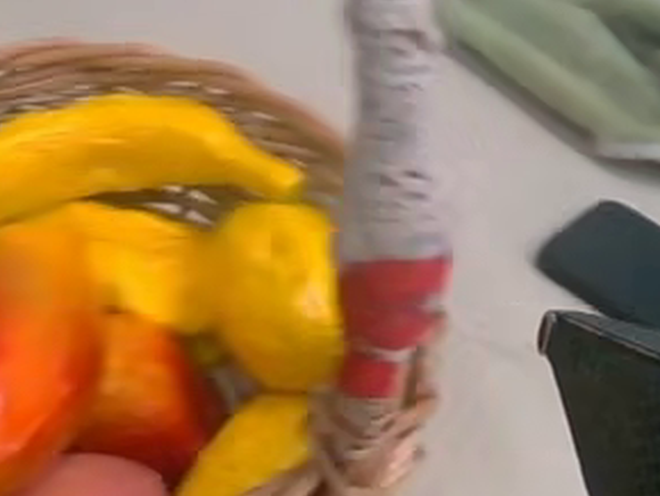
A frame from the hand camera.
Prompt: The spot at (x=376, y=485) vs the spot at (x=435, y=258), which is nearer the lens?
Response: the spot at (x=435, y=258)

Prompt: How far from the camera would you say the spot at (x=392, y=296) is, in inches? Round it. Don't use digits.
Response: six inches

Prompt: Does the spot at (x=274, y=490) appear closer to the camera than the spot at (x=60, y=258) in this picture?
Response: yes

